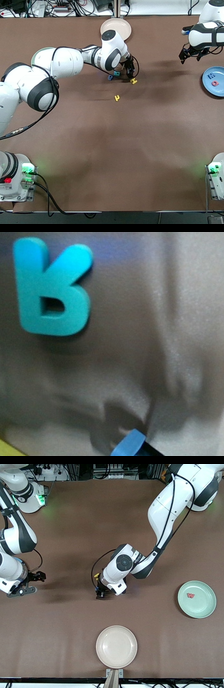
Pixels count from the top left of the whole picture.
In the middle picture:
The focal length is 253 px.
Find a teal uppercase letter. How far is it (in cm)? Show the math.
Position in the image: (52, 287)
Opposite edges: (16, 285), (83, 289)
Span in the image = √((83 - 16)² + (289 - 285)²) = 67 px
Physical span ≈ 2.3 cm
Distance from the camera = focal length × physical span / span in the image = 253 × 2.3 / 67 = 8.7 cm
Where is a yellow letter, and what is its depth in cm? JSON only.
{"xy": [1, 454], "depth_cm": 13.2}
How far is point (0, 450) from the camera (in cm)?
13.3
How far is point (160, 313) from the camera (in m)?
0.105
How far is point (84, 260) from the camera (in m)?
0.087
